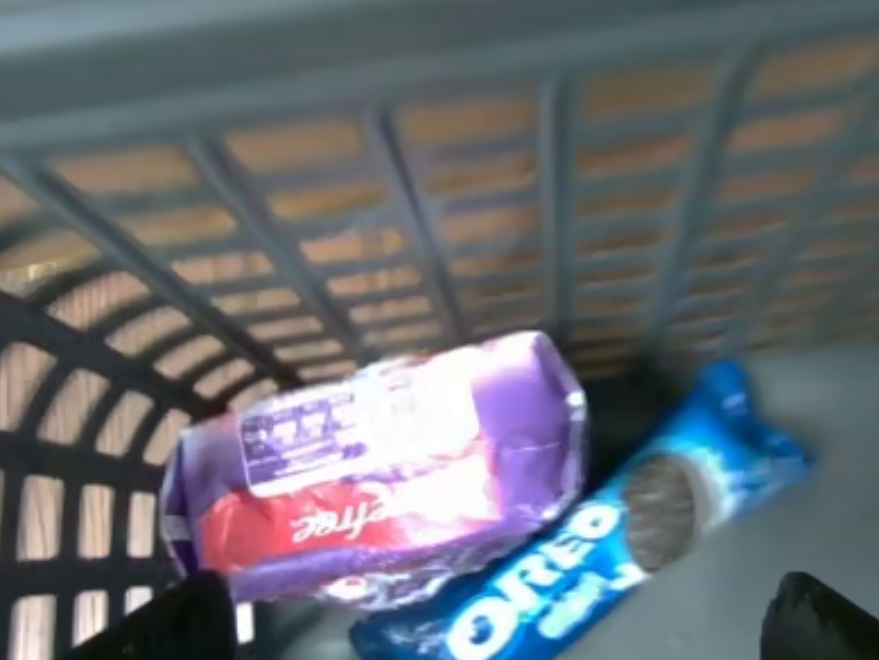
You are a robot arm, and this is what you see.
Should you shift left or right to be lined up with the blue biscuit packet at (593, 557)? Looks like right.
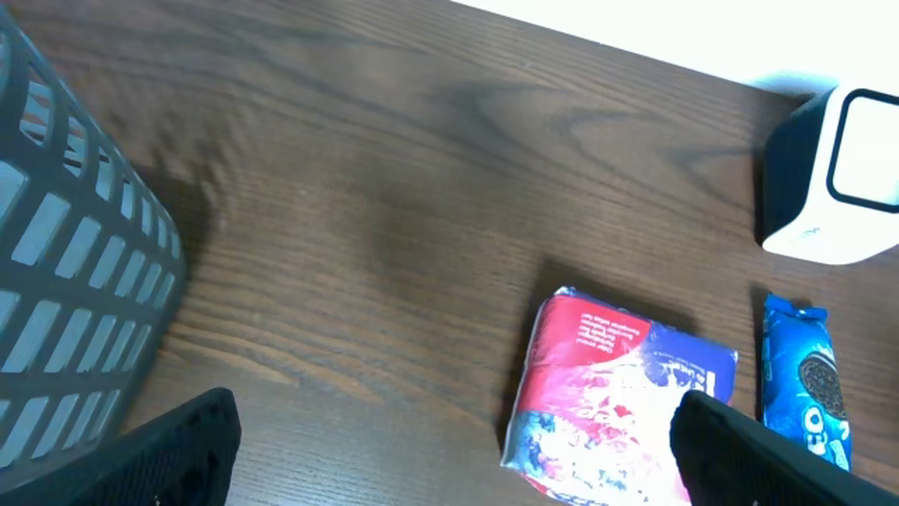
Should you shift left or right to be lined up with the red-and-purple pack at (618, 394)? Looks like right.
